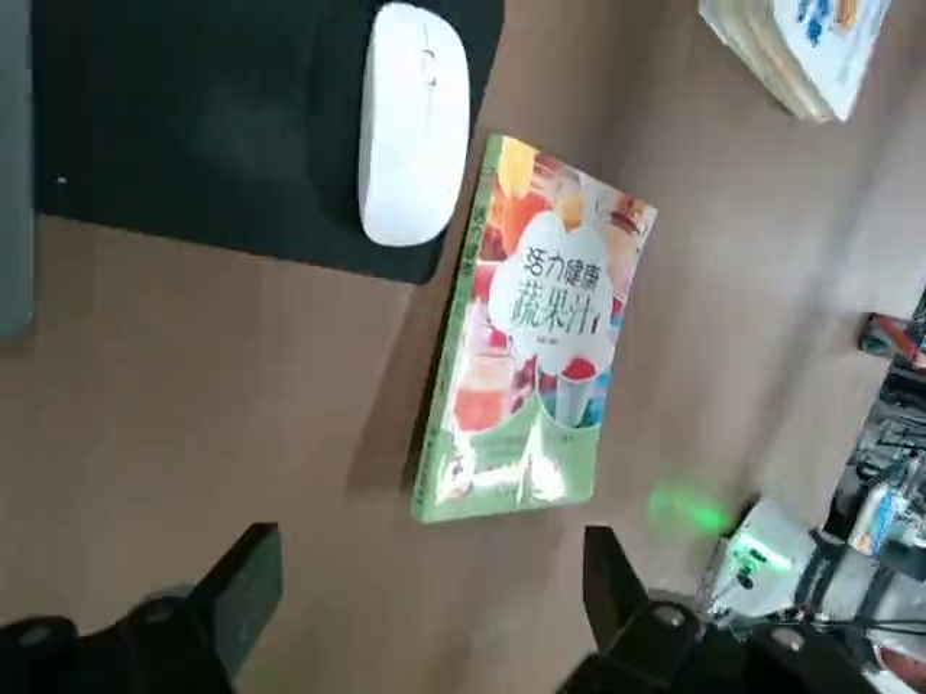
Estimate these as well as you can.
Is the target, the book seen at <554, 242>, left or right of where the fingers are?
The answer is right.
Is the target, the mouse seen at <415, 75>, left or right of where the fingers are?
The answer is left.
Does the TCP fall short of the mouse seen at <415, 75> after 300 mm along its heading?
No
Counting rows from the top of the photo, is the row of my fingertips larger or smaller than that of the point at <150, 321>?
The row number is larger for the fingertips.
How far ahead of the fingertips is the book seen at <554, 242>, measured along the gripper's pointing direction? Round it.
Close to 24 cm.
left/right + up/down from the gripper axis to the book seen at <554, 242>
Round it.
It's 6 cm right and 10 cm up in the gripper's frame.
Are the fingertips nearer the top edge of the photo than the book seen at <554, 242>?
No.
